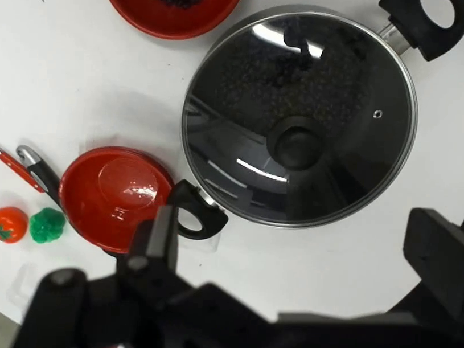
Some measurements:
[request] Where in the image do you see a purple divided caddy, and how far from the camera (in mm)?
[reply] no purple divided caddy in this image
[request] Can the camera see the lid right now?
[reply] yep
